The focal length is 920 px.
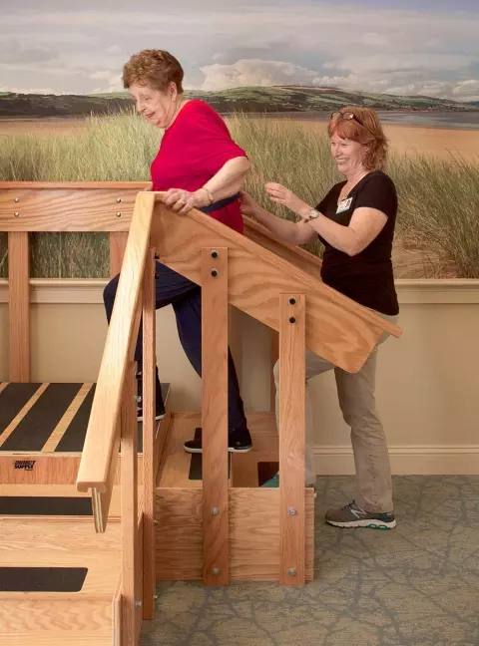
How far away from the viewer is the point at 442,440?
157 inches

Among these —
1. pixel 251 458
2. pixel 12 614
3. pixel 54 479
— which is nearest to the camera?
pixel 12 614

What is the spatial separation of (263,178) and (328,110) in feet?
1.29

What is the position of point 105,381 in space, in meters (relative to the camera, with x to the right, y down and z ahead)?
(-0.28, 0.12, 1.90)

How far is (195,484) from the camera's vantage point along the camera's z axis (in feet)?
9.45

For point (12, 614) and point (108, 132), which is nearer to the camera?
point (12, 614)

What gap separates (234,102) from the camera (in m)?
3.80

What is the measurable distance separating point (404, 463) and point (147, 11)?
2.19m

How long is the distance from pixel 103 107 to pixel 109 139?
13 cm

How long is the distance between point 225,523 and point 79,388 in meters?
1.05

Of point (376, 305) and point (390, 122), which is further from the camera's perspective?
point (390, 122)

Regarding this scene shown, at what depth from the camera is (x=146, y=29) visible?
12.3 ft

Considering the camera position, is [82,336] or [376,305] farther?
[82,336]

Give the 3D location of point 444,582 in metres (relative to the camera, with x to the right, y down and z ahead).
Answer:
(0.64, 0.81, 2.85)

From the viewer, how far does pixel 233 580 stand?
2873 millimetres

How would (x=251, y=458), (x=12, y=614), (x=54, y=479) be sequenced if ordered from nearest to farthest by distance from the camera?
1. (x=12, y=614)
2. (x=54, y=479)
3. (x=251, y=458)

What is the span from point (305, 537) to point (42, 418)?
3.27 feet

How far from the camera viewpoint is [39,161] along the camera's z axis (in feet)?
12.5

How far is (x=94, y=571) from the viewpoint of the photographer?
226 centimetres

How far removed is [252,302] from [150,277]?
341 millimetres

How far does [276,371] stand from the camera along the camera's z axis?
295 cm

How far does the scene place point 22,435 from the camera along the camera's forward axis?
2.97 m

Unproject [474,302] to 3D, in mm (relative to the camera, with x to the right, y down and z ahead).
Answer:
(996, -87, 3893)
